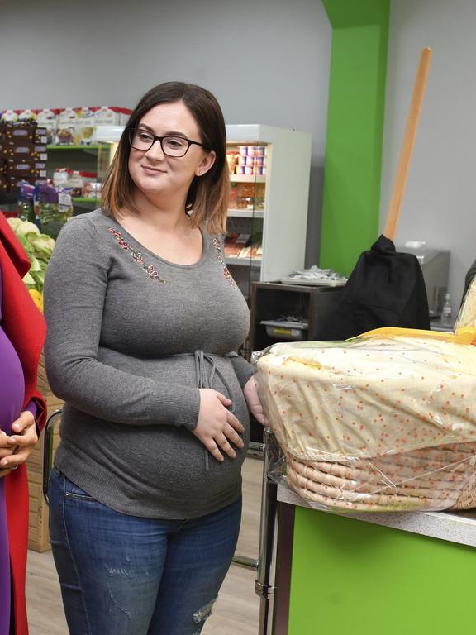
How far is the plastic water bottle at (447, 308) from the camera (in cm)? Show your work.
Edges: (447, 292), (447, 324)
Physical size ≈ 22.1 cm
Size in the image = 324 - 292 = 32 px
Focal length ≈ 800 px
Distance = focal length × physical size / size in the image = 800 × 22.1 / 32 = 552.5 cm
